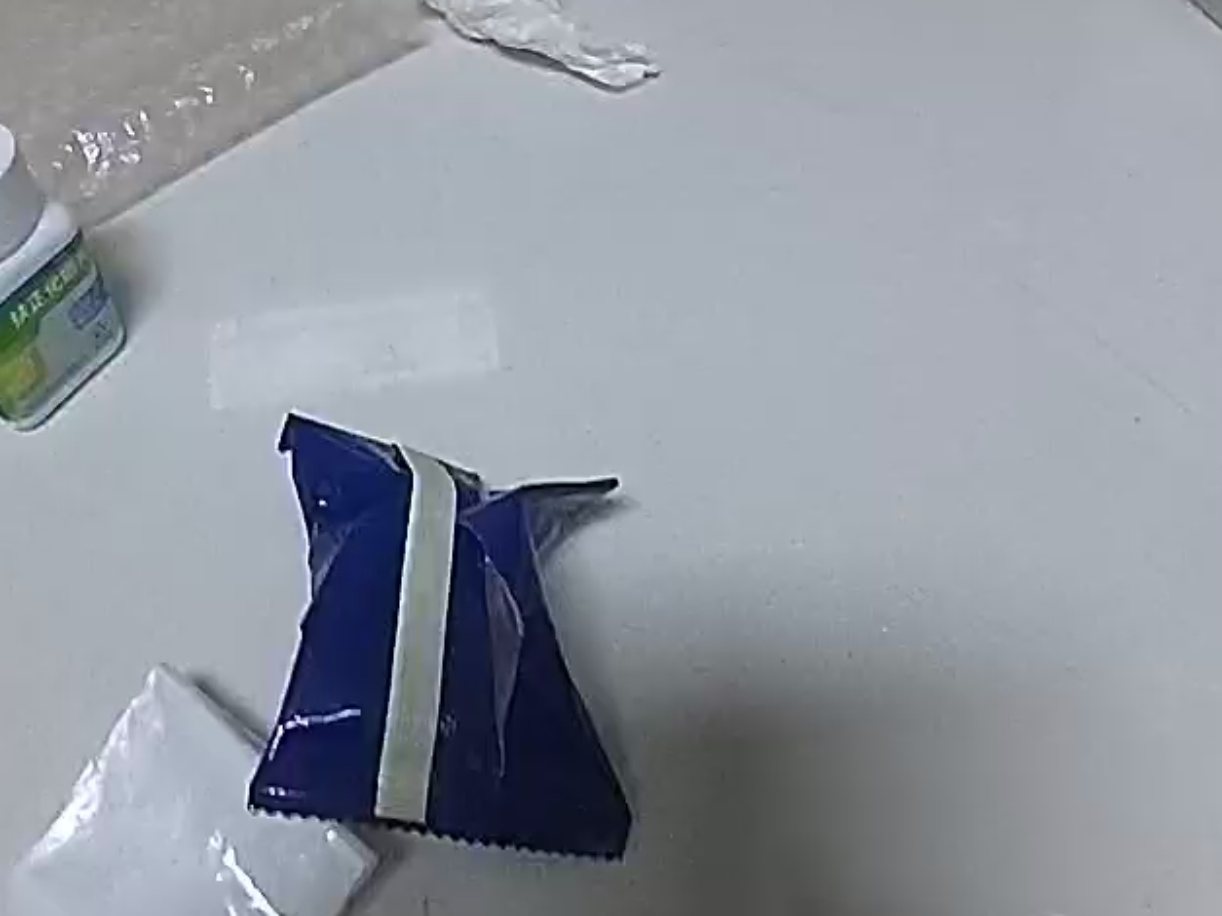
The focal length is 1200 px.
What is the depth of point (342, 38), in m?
0.336
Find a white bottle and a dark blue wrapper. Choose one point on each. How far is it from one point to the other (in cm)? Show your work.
White bottle: at (2, 283), depth: about 24.6 cm
Dark blue wrapper: at (523, 776), depth: about 21.1 cm
Difference in the image plane: about 15.5 cm
Depth difference = 24.6 - 21.1 = 3.5 cm
Distance = sqrt(difference in the image plane^2 + depth difference^2) = sqrt(15.5^2 + 3.5^2) = 15.9 cm
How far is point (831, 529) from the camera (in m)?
0.253
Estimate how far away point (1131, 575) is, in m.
0.243
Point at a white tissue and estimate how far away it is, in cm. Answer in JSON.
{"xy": [501, 0], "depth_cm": 32.8}
